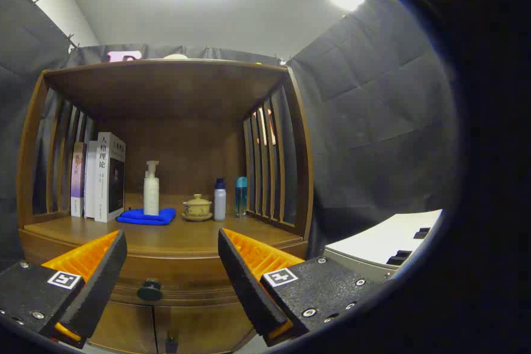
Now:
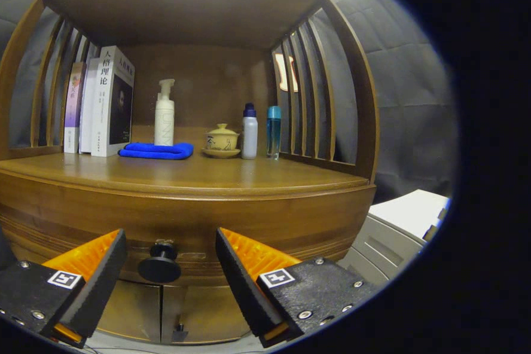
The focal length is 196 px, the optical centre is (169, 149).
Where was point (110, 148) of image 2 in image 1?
[109, 216]
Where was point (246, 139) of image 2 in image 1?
[217, 206]
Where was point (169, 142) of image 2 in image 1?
[155, 210]
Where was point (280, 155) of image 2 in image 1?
[247, 214]
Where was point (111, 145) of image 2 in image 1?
[110, 213]
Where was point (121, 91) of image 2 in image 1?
[115, 170]
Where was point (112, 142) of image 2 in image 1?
[110, 210]
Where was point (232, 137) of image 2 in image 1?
[204, 206]
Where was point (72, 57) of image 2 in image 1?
[74, 133]
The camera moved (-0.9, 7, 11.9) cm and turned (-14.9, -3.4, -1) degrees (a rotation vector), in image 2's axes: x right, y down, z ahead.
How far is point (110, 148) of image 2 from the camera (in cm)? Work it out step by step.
Match in image 1: (109, 216)
Lens distortion: too large to triangulate
Depth by eye ≈ 38.4 cm
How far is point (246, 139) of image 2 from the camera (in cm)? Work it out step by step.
Match in image 1: (217, 206)
Lens distortion: too large to triangulate
Depth by eye ≈ 39.8 cm
